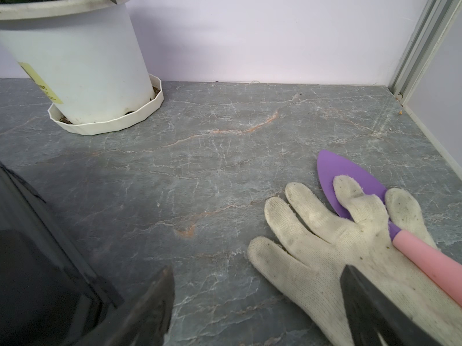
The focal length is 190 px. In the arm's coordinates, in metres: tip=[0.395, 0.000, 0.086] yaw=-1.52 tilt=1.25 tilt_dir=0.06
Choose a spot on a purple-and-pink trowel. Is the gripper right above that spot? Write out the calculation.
Purple-and-pink trowel: at (331, 166)
Where the gripper would land: (259, 313)
Error right in the image: about 0.085 m
Error up in the image: about 0.134 m
Image right, in the arm's axes = (cos(yaw), sin(yaw)) = (cos(-1.52), sin(-1.52)) = (0.051, -0.999)
Image up, in the arm's axes = (-sin(yaw), cos(yaw)) = (0.999, 0.051)
Move = error right * image right + error up * image up = 0.085 * (0.051, -0.999) + 0.134 * (0.999, 0.051) = (0.138, -0.078) m
New position = tip + move = (0.395, 0.000) + (0.138, -0.078) = (0.533, -0.078) m
Length of the move = sqrt(0.138^2 + (-0.078)^2) = 0.159 m
Lined up (within 0.02 m)? 0.159 >= 0.02, so no
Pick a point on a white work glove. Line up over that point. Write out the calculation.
White work glove: at (322, 239)
Where the gripper would land: (259, 313)
Error right in the image: about 0.057 m
Error up in the image: about 0.050 m
Image right, in the arm's axes = (cos(yaw), sin(yaw)) = (cos(-1.52), sin(-1.52)) = (0.051, -0.999)
Image up, in the arm's axes = (-sin(yaw), cos(yaw)) = (0.999, 0.051)
Move = error right * image right + error up * image up = 0.057 * (0.051, -0.999) + 0.050 * (0.999, 0.051) = (0.053, -0.054) m
New position = tip + move = (0.395, 0.000) + (0.053, -0.054) = (0.448, -0.054) m
Length of the move = sqrt(0.053^2 + (-0.054)^2) = 0.076 m
Lined up before moving (within 0.02 m)? 0.076 >= 0.02, so no
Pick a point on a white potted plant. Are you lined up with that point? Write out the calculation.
White potted plant: at (76, 74)
Where the gripper would land: (259, 313)
Error right in the image: about -0.214 m
Error up in the image: about 0.199 m
Image right, in the arm's axes = (cos(yaw), sin(yaw)) = (cos(-1.52), sin(-1.52)) = (0.051, -0.999)
Image up, in the arm's axes = (-sin(yaw), cos(yaw)) = (0.999, 0.051)
Move = error right * image right + error up * image up = -0.214 * (0.051, -0.999) + 0.199 * (0.999, 0.051) = (0.188, 0.224) m
New position = tip + move = (0.395, 0.000) + (0.188, 0.224) = (0.583, 0.224) m
Length of the move = sqrt(0.188^2 + 0.224^2) = 0.292 m
Lined up (within 0.02 m)? 0.292 >= 0.02, so no
